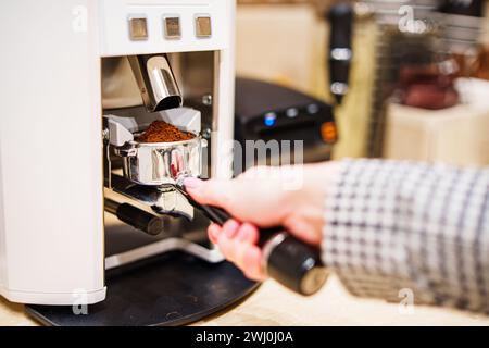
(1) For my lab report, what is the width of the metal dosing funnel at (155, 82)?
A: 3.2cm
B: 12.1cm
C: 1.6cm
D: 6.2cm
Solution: A
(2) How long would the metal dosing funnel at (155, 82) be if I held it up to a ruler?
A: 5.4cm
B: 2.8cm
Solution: A
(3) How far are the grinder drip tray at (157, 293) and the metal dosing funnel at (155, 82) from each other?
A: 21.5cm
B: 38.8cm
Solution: A
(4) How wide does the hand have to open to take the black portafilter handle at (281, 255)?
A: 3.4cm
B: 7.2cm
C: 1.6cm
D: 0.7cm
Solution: A
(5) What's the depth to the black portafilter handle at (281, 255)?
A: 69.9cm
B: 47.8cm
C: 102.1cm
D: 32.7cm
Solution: A
